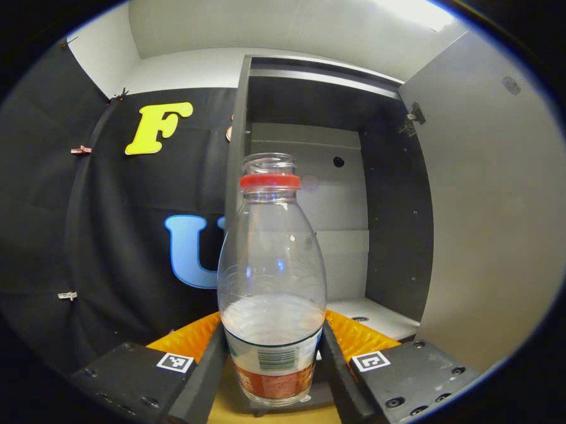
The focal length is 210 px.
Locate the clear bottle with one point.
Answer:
(272, 281)

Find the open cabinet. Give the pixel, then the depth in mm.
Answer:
(324, 193), 586 mm

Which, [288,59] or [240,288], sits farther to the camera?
[288,59]

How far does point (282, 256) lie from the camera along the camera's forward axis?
0.303ft

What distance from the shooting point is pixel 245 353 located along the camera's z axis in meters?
0.087

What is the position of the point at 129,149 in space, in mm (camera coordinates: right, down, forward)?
(-666, -315, 660)

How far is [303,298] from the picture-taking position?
92 mm

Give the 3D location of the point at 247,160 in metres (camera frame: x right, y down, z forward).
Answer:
(-0.019, -0.031, 0.105)

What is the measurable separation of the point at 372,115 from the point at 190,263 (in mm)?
812

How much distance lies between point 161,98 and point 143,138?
0.939ft

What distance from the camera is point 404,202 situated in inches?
16.34

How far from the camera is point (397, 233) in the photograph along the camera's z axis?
0.438 metres

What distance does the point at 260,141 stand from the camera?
58.1cm

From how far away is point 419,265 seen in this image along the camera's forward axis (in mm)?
341

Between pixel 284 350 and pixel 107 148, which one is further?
pixel 107 148

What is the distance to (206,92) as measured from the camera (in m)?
0.797

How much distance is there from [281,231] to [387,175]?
1.628ft

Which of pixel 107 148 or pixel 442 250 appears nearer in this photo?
pixel 442 250

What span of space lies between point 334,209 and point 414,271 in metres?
0.307
